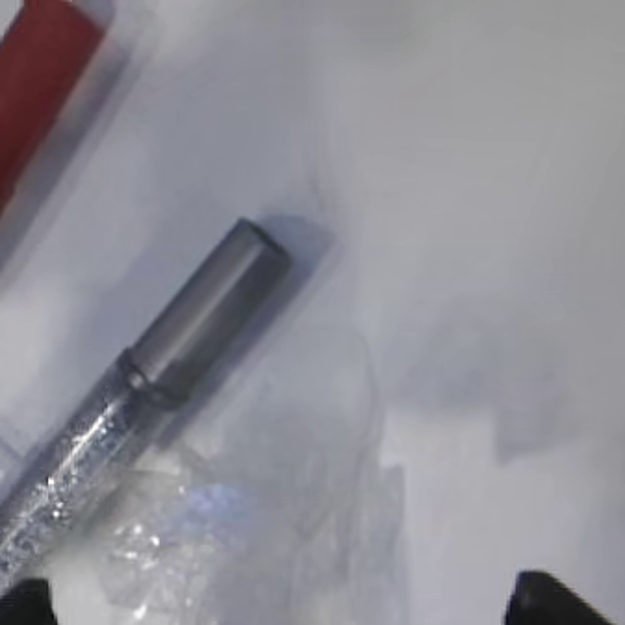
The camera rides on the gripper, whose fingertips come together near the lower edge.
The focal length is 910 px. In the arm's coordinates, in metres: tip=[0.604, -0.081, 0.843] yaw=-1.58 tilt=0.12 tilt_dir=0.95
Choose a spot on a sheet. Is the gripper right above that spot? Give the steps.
Sheet: at (245, 559)
Spot straight below the gripper: (295, 458)
Error right in the image ≈ -0.009 m
Error up in the image ≈ -0.021 m
Image right, in the arm's axes = (cos(yaw), sin(yaw)) = (cos(-1.58), sin(-1.58)) = (-0.009, -1.000)
Image up, in the arm's axes = (-sin(yaw), cos(yaw)) = (1.000, -0.009)
Move = error right · image right + error up · image up = -0.009 · (-0.009, -1.000) + (-0.021) · (1.000, -0.009) = (-0.021, 0.009) m
New position = tip + move = (0.604, -0.081) + (-0.021, 0.009) = (0.583, -0.072) m
Distance to move = √((-0.021)² + 0.009²) = 0.023 m
Lined up (within 0.02 m)? 0.023 ≥ 0.02, so no
